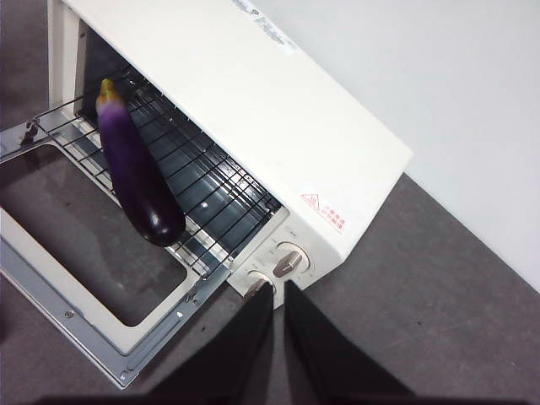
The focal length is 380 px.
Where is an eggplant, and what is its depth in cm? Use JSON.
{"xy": [148, 202], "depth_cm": 36.0}
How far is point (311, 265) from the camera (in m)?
0.355
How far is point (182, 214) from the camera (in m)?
0.384
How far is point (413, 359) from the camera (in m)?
0.555
